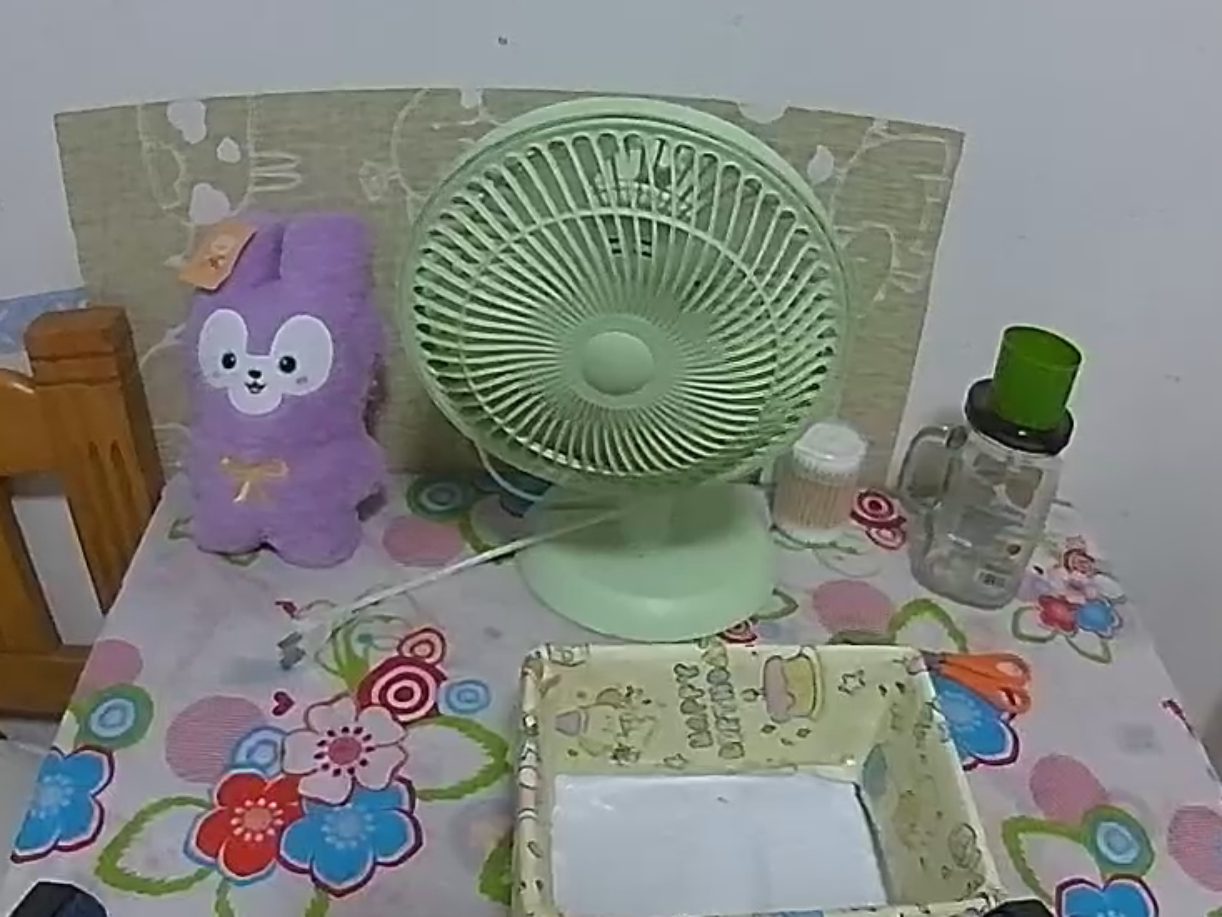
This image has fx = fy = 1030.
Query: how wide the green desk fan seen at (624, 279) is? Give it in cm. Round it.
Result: 21 cm
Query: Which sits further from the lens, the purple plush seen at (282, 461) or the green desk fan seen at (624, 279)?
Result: the purple plush
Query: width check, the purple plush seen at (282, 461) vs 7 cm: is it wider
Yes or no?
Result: yes
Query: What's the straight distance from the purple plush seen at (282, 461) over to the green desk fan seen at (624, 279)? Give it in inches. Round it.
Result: 11 in
